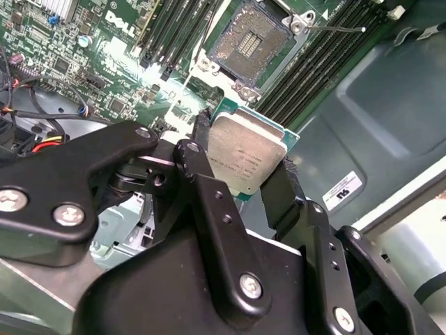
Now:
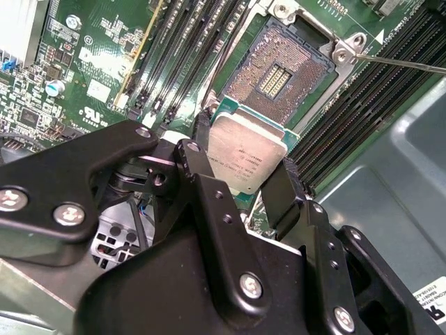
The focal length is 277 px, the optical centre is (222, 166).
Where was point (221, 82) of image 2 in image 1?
[210, 43]
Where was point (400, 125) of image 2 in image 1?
[343, 85]
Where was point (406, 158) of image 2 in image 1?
[344, 105]
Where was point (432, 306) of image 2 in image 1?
[343, 189]
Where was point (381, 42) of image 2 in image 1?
[326, 18]
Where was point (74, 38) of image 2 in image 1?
[103, 3]
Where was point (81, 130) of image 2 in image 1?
[101, 78]
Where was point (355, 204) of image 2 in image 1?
[308, 142]
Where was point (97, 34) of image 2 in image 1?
[121, 1]
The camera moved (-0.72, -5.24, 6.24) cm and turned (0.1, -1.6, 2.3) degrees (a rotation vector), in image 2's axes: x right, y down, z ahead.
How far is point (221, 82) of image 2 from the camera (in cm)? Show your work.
Match in image 1: (210, 43)
Lens distortion: small
Without the rotation = (210, 43) rotated by (-0.1, 1.6, -2.3) degrees = (213, 44)
Parallax in y = 44 - 82 = -38 px
Pixels from centre = 44 - 166 = -122 px
Depth = (focal length * move down - pixels from centre * move ahead) / parallax = (277 * (-5.24) - (-122) * 6.24) / (-38) = (-1451.48 - (-761.28)) / (-38) = -690.2 / (-38) = 18.2 cm
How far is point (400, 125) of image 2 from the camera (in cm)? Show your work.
Match in image 1: (343, 85)
Lens distortion: small
Without the rotation = (343, 85) rotated by (-0.1, 1.6, -2.3) degrees = (349, 80)
Parallax in x = 349 - 400 = -51 px
Pixels from centre = 349 - 222 = 127 px
Depth = (focal length * move right - pixels from centre * move ahead) / parallax = (277 * (-0.72) - 127 * 6.24) / (-51) = (-199.44 - 792.48) / (-51) = -991.92 / (-51) = 19.4 cm
